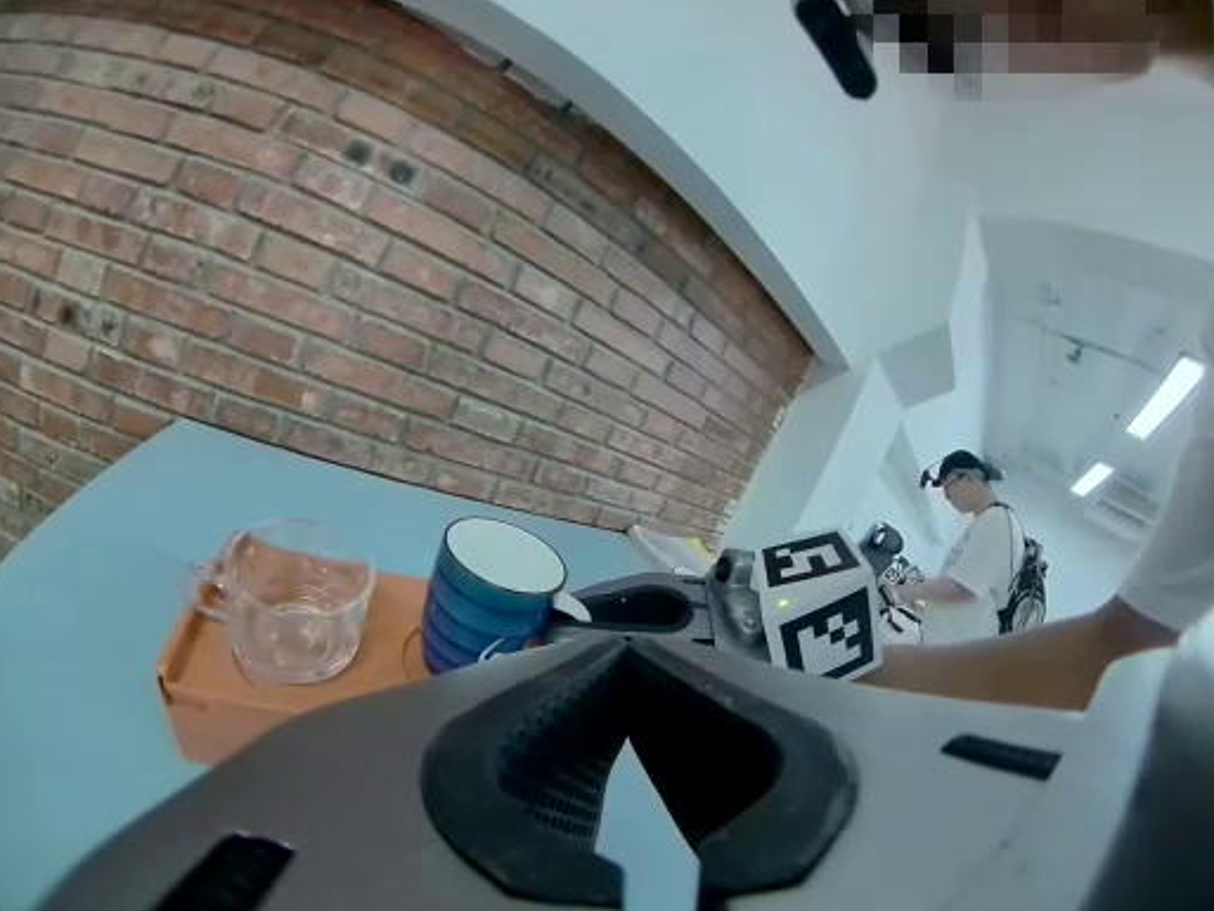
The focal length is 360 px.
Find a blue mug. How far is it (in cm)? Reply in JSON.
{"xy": [498, 583], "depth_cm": 17.8}
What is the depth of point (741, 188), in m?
0.491
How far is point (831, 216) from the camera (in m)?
0.616
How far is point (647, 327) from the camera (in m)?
0.663
